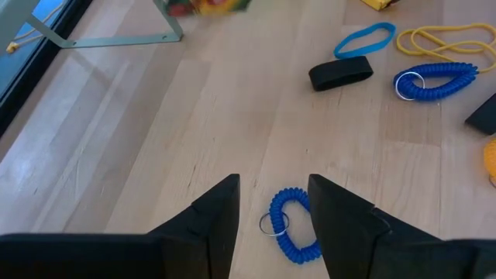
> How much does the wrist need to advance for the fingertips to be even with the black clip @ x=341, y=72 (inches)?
5.7 in
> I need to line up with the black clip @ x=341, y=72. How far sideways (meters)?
right by 0.074 m
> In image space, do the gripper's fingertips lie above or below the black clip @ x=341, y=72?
below
